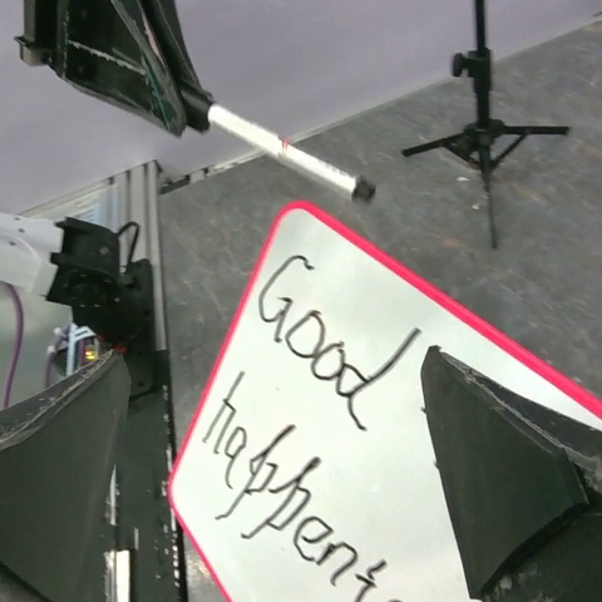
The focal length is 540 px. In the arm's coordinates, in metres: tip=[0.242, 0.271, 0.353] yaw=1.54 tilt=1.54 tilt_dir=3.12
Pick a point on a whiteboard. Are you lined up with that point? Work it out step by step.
Whiteboard: at (309, 492)
Where the gripper would land, going straight down: (383, 547)
Error right in the image: about -0.047 m
Error up in the image: about 0.041 m
Image right, in the arm's axes = (cos(yaw), sin(yaw)) = (cos(1.54), sin(1.54)) = (0.031, 1.000)
Image up, in the arm's axes = (-sin(yaw), cos(yaw)) = (-1.000, 0.031)
Move = error right * image right + error up * image up = -0.047 * (0.031, 1.000) + 0.041 * (-1.000, 0.031) = (-0.042, -0.046) m
New position = tip + move = (0.242, 0.271) + (-0.042, -0.046) = (0.200, 0.225) m
Distance to move = sqrt((-0.042)^2 + (-0.046)^2) = 0.062 m
Lined up (within 0.02 m)? 0.062 >= 0.02, so no
